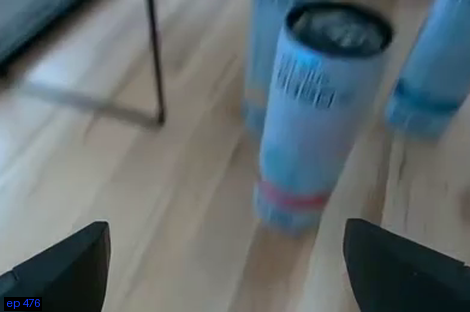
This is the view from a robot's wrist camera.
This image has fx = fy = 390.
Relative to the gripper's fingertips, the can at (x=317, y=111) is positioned 2.2 in right, 0.7 in up and 4.2 in forward.
